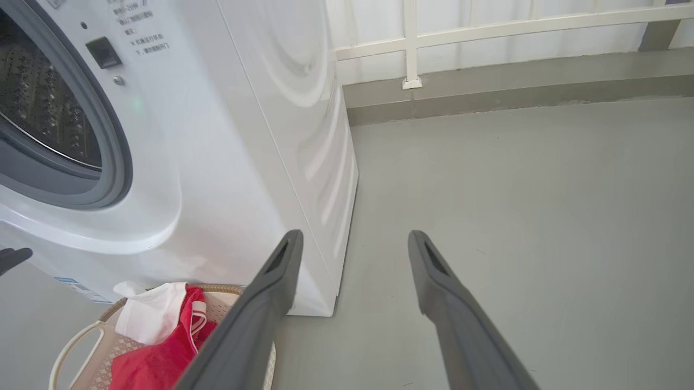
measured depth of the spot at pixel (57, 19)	0.202 metres
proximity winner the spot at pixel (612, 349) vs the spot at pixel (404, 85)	the spot at pixel (612, 349)
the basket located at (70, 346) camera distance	0.381 metres
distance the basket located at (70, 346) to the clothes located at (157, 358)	0.157 metres
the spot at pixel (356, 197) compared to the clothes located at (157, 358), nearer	the clothes located at (157, 358)
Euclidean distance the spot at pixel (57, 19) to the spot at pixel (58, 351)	0.745 metres
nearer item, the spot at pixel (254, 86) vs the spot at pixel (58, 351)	the spot at pixel (254, 86)
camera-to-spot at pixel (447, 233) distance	0.587 metres
